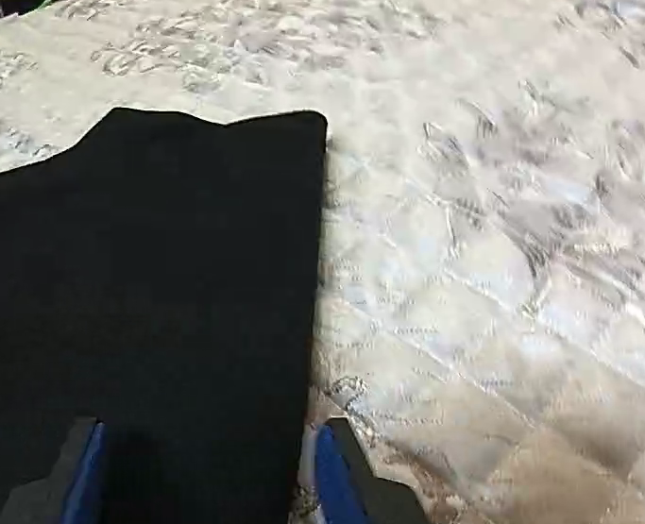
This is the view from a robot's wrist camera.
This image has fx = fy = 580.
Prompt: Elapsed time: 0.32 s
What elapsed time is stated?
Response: 0.32 seconds

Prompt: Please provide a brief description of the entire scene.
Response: A large, flat black item with an uneven upper edge occupies the left side of the view. It rests on pale, shiny quilted fabric with a greyish pattern. Two dark gripper jaws with blue inner faces are visible at the bottom.

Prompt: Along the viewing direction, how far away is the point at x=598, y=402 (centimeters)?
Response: About 13.9 cm.

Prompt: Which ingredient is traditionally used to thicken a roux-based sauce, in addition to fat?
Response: Flour

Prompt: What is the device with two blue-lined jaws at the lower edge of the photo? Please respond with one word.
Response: Gripper

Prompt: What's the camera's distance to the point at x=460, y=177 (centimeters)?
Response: About 21.6 cm.

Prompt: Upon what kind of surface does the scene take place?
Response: A pale, quilted, patterned fabric

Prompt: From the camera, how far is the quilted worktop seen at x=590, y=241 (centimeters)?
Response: About 18.2 cm.

